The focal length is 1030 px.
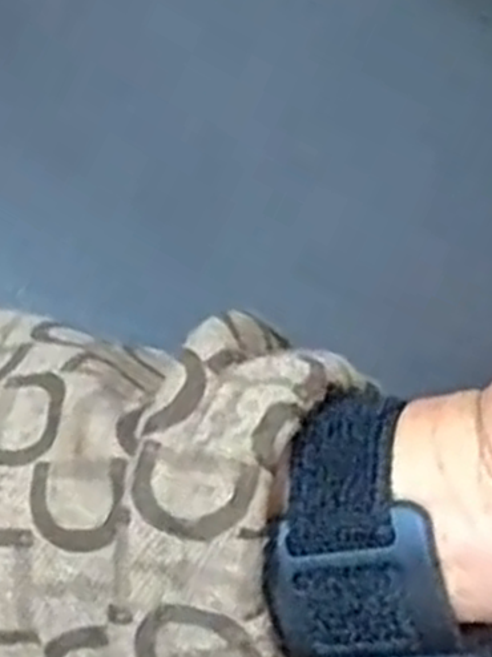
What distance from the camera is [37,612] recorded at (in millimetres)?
222

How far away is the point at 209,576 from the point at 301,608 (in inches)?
0.81

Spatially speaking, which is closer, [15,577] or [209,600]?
[209,600]

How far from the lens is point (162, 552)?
20.5cm

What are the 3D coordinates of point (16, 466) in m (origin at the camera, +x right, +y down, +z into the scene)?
(-0.051, 0.030, 0.230)

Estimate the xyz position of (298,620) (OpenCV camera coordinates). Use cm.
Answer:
(1.0, 5.7, 20.6)

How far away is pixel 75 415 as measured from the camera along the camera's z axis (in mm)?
229

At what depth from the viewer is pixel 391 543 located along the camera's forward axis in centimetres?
19.7

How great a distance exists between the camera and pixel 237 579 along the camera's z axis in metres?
0.20

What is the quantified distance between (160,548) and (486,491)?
0.207 ft

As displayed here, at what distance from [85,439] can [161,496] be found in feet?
0.09

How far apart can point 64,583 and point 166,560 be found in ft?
0.10

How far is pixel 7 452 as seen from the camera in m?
0.23

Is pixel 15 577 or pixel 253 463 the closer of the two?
pixel 253 463

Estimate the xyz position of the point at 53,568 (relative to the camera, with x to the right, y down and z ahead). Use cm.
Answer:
(-4.1, 5.1, 22.2)

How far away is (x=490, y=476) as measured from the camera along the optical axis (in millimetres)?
196

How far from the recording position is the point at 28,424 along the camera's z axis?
23.5 cm

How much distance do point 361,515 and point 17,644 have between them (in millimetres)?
82

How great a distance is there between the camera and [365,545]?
0.20 meters

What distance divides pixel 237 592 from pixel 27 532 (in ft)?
0.17
